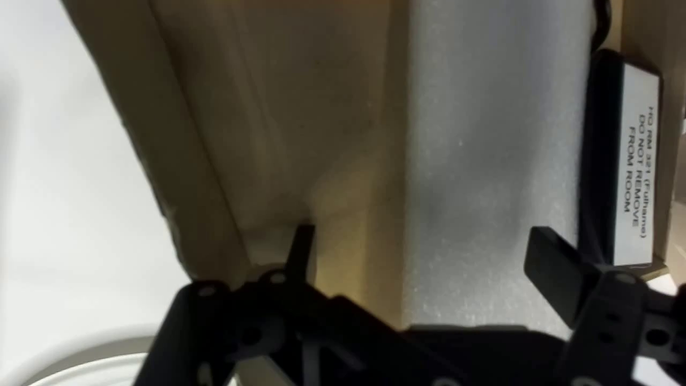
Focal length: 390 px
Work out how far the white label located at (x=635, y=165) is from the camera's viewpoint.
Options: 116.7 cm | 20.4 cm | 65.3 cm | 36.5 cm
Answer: 20.4 cm
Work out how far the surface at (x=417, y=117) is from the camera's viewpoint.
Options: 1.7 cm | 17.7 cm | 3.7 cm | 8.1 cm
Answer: 17.7 cm
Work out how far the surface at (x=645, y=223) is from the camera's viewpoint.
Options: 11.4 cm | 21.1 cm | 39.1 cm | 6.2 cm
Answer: 21.1 cm
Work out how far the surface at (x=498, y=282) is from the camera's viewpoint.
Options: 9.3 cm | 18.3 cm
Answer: 18.3 cm
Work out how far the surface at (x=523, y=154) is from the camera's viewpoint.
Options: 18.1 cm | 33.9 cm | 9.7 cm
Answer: 18.1 cm
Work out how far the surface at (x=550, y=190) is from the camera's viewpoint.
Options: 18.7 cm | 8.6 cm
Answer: 18.7 cm
